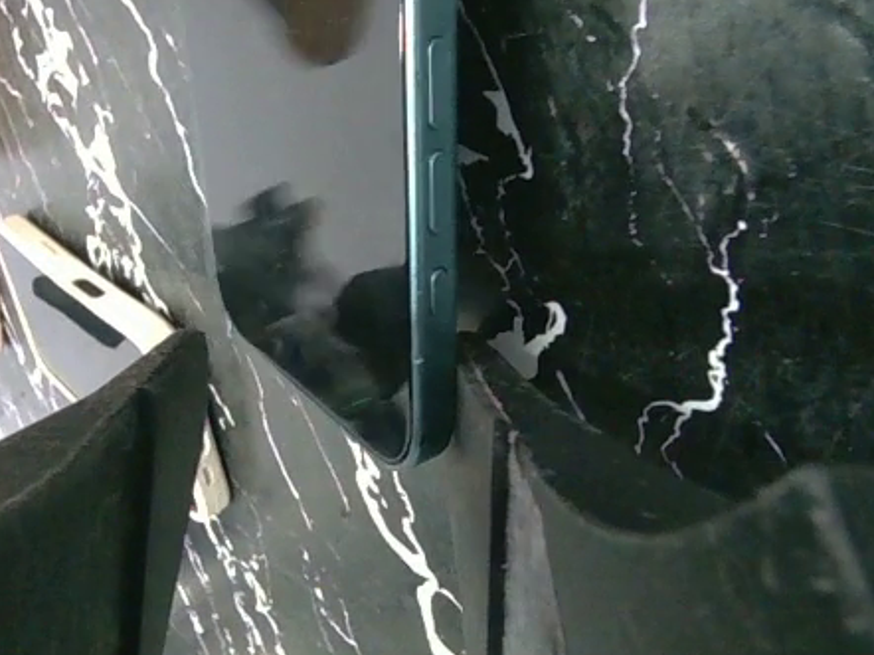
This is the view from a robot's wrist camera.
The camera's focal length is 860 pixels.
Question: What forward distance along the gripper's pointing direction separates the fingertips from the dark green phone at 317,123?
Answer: 0.013 meters

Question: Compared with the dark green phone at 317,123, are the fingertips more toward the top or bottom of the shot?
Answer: bottom

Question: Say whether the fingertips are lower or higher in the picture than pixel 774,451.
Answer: higher

